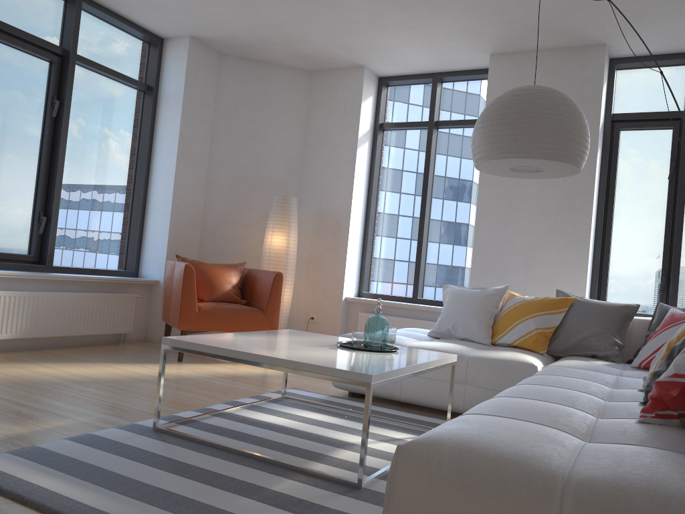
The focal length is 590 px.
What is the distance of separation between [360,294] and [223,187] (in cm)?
183

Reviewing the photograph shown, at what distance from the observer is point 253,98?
6274 millimetres

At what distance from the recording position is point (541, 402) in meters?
2.11

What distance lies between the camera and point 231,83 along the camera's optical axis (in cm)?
621

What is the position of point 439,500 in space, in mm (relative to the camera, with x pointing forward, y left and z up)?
(1398, -229, -575)

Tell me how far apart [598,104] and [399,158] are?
2082mm

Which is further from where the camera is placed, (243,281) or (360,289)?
(360,289)

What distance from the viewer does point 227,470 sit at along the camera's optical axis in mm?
2312

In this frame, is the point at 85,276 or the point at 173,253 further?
the point at 173,253

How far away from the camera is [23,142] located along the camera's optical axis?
15.9 feet

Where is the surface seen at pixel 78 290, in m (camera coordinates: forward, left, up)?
(5.05, 2.25, -0.28)

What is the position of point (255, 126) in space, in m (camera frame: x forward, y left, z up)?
(6.28, 0.92, 1.38)

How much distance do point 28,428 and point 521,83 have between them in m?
4.70

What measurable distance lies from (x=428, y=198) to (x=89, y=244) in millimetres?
3328

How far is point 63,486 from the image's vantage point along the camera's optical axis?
78.6 inches

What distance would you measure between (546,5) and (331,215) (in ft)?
9.19

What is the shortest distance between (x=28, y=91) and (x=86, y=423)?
3.28 metres

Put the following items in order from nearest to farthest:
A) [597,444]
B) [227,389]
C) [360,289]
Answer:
[597,444]
[227,389]
[360,289]

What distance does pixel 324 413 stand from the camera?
11.2 ft

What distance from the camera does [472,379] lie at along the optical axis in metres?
3.55

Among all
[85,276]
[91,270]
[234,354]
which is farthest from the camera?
[91,270]

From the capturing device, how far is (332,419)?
10.8ft
